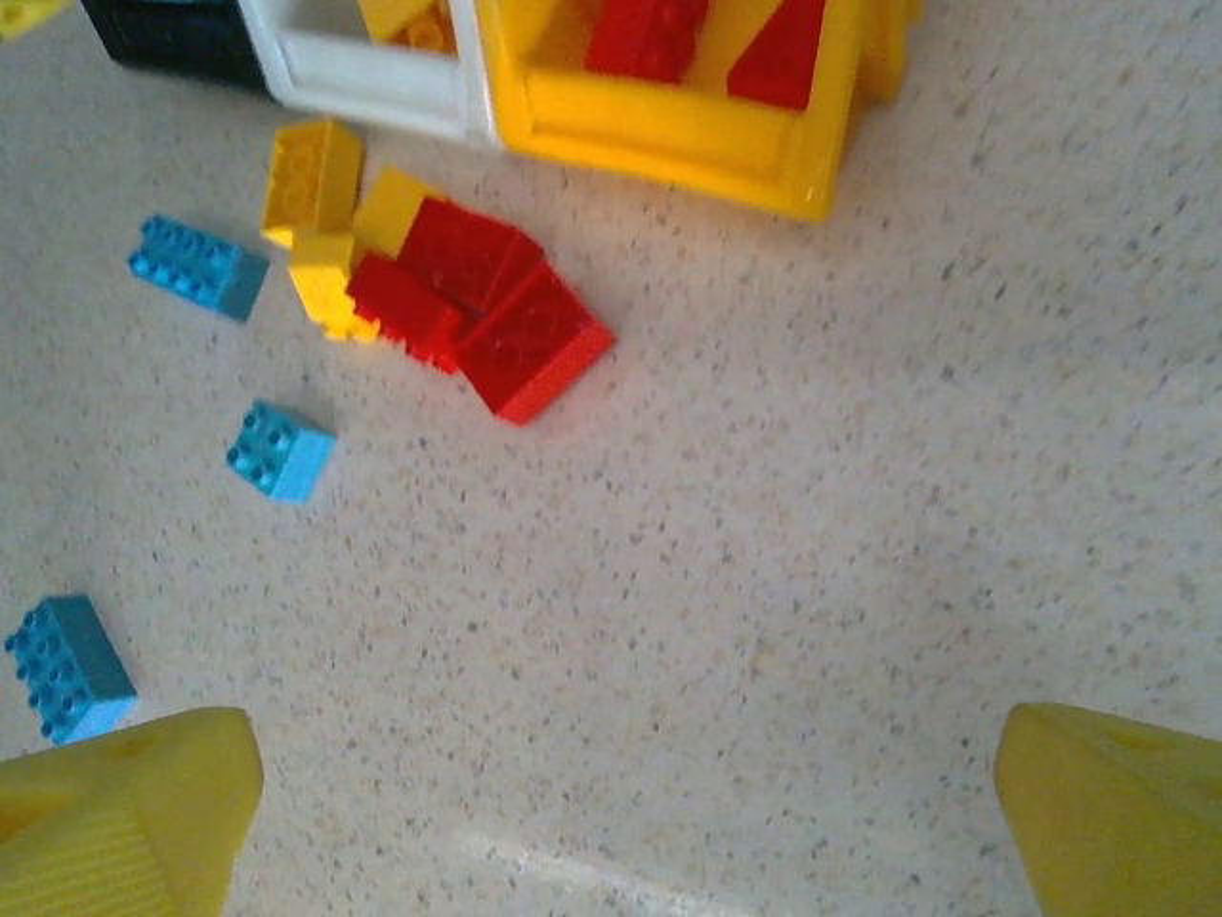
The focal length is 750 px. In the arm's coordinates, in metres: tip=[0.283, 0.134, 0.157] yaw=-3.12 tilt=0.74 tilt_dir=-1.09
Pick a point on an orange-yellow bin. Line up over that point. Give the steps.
Orange-yellow bin: at (650, 157)
Where the gripper would land: (807, 665)
Offset right in the image ≈ -0.034 m
Offset up in the image ≈ 0.156 m
Image right, in the arm's axes = (cos(yaw), sin(yaw)) = (cos(-3.12), sin(-3.12)) = (-1.000, -0.022)
Image up, in the arm's axes = (-sin(yaw), cos(yaw)) = (0.022, -1.000)
Move = offset right × image right + offset up × image up = -0.034 × (-1.000, -0.022) + 0.156 × (0.022, -1.000) = (0.037, -0.155) m
Goal = tip + move = (0.283, 0.134) + (0.037, -0.155) = (0.320, -0.021) m
Length of the move = √(0.037² + (-0.155)²) = 0.159 m
Lined up before moving (within 0.02 m)? 0.159 ≥ 0.02, so no
